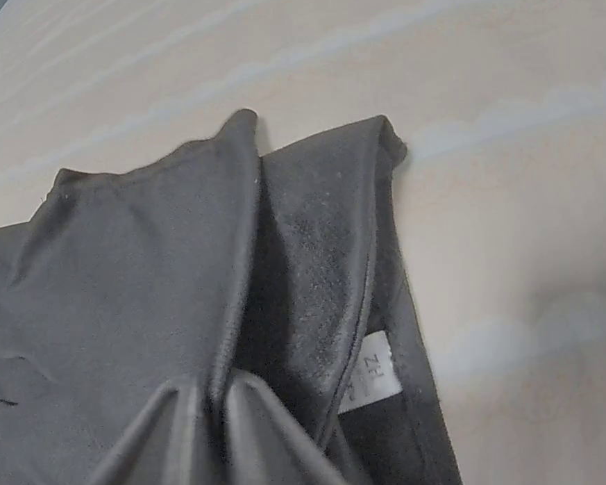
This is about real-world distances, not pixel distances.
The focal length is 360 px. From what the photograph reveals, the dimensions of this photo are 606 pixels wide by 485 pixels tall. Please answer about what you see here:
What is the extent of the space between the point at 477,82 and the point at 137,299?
0.173 m

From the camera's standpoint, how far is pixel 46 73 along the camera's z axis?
0.967 feet

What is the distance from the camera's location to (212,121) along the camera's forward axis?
0.179 metres

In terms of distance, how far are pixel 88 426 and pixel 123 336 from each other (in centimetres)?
4.5

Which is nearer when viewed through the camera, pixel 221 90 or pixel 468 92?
pixel 468 92

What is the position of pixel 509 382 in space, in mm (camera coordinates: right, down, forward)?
(64, 42, 105)

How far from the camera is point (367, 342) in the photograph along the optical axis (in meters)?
0.123

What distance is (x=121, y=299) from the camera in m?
0.150

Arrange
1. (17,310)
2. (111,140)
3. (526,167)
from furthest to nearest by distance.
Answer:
(111,140) > (17,310) > (526,167)

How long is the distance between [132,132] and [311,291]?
155mm

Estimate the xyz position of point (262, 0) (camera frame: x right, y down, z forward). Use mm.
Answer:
(-19, -160, 209)

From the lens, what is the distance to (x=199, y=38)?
21.4cm

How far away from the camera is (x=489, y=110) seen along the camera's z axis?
0.445ft

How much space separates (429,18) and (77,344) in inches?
9.31

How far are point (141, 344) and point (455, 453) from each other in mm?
118

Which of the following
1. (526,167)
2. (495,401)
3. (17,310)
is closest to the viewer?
(495,401)

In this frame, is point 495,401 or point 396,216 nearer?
point 495,401

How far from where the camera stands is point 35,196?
211 mm

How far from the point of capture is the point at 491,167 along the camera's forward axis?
0.129 meters

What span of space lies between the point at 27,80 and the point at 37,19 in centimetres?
22.9

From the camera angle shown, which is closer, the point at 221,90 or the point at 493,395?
the point at 493,395

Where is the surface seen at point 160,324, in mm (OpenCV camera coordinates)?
(-55, 34, 135)

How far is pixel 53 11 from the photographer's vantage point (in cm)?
39.4
